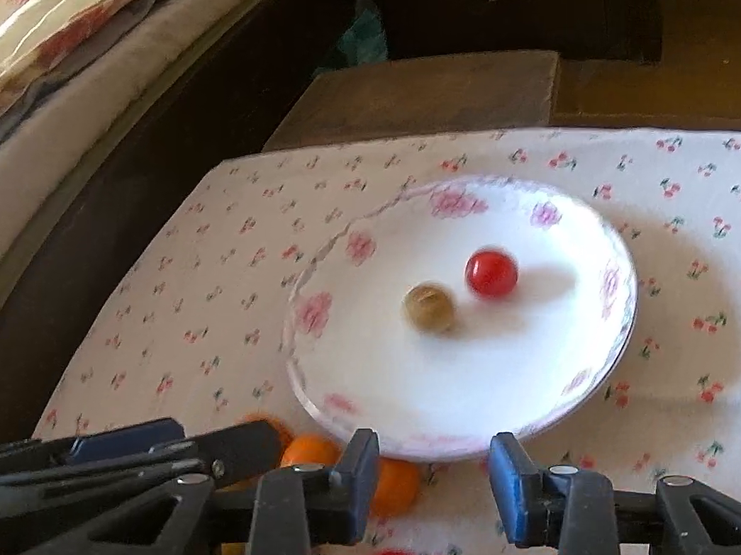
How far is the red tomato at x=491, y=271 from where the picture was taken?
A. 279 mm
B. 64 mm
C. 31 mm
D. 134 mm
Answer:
A
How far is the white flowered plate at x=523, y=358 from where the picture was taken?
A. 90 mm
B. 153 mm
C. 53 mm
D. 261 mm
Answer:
D
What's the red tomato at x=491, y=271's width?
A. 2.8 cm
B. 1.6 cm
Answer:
A
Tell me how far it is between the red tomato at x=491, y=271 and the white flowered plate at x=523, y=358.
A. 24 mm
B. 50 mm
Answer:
B
